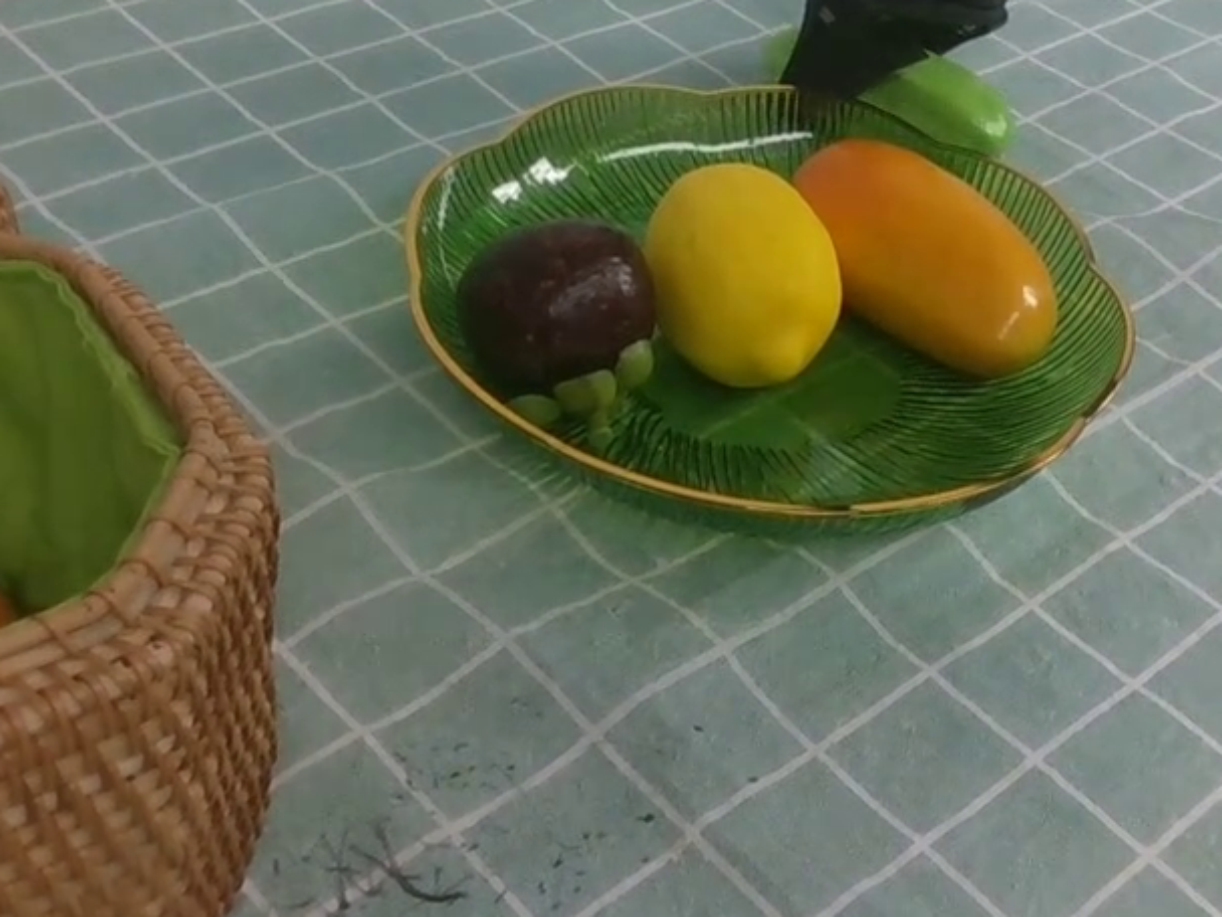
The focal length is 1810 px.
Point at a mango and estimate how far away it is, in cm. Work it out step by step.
Pixel: (937, 262)
Edge pixels: (795, 178), (1052, 335)
Size in pixels = √((1052 − 795)² + (335 − 178)²) = 301 px
True size ≈ 10.4 cm
Depth = focal length × true size ÷ size in pixels = 1810 × 10.4 ÷ 301 = 62.5 cm
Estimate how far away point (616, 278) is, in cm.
56.1
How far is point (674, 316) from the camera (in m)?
0.588
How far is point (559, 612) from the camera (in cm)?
51.4
